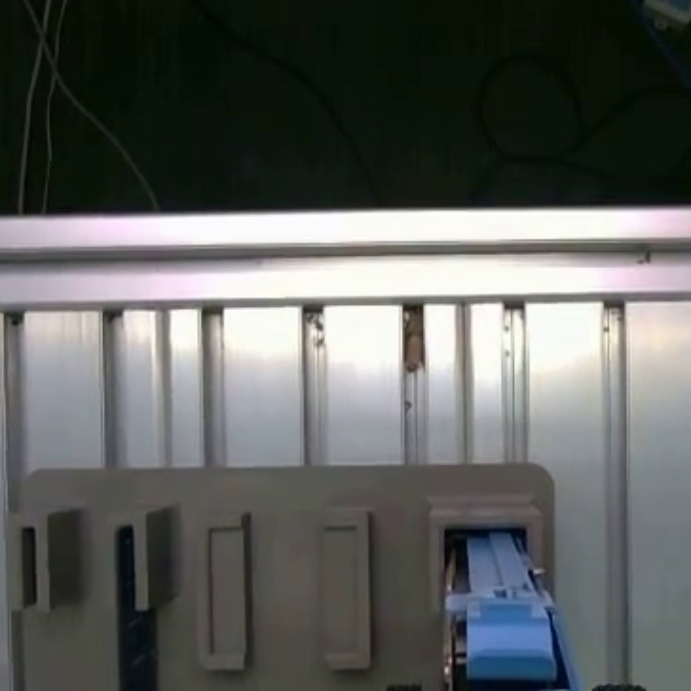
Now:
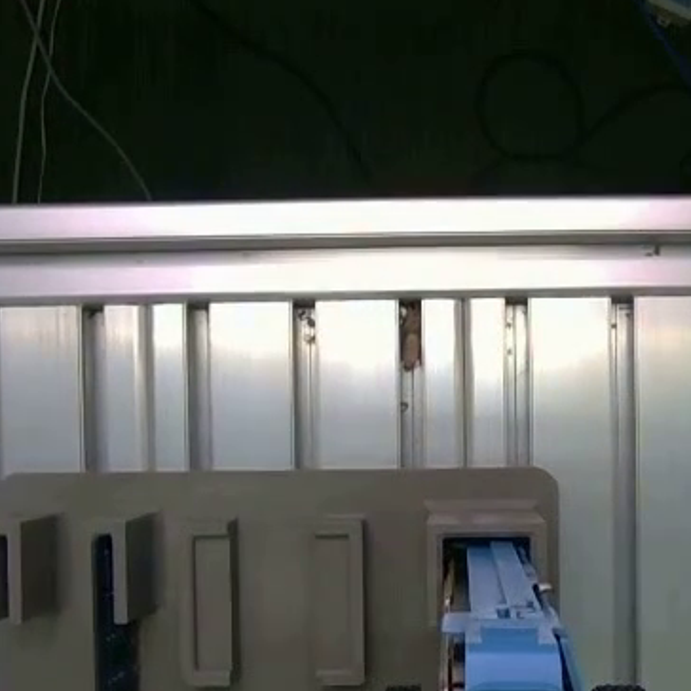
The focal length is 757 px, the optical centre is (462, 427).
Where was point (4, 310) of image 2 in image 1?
[29, 315]
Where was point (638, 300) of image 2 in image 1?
[630, 305]
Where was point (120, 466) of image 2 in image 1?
[138, 462]
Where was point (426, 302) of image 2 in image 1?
[428, 307]
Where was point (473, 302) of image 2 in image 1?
[473, 307]
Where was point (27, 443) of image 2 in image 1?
[51, 440]
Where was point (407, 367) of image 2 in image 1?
[410, 368]
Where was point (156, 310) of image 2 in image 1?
[173, 315]
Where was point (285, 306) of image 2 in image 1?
[295, 311]
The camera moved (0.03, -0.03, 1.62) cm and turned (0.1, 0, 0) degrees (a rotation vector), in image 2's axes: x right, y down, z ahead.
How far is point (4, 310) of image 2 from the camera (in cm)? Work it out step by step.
In image 1: (29, 315)
Lens distortion: small
Without the rotation = (29, 315) rotated by (-0.1, 0, 0) degrees = (29, 316)
Shift in x = 29 − 4 = 25 px
Pixels from centre = 29 − 462 = -433 px
Depth = (focal length × move right − pixels from centre × move ahead) ÷ shift = (757 × 0.03 − (-433) × 1.62) ÷ 25 = (22.71 − (-701.46)) ÷ 25 = 724.17 ÷ 25 = 29.0 cm
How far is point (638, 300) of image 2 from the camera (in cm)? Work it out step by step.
In image 1: (630, 305)
Lens distortion: small
Without the rotation = (630, 305) rotated by (-0.1, 0, 0) degrees = (630, 306)
Shift in x = 630 − 638 = -8 px, too small to triangulate
Depth by eye ≈ 28.4 cm
